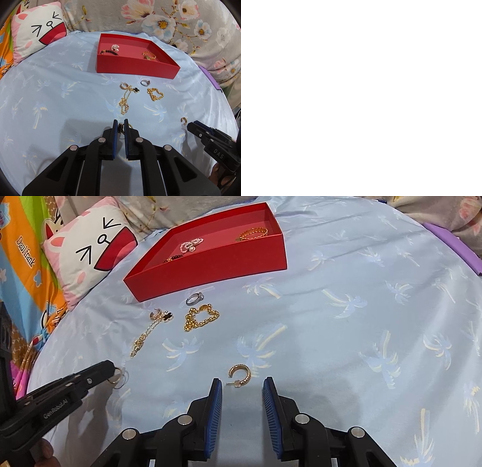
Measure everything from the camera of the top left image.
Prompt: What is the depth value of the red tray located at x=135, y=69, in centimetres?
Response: approx. 22.2 cm

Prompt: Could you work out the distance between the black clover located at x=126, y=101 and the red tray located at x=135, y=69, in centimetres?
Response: approx. 9.5 cm

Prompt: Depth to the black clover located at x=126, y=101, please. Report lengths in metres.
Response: approx. 0.174 m

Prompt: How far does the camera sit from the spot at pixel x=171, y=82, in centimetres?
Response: approx. 25.2 cm

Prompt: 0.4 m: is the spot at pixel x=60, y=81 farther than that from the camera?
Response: no

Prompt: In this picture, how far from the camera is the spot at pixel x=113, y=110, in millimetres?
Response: approx. 157 mm

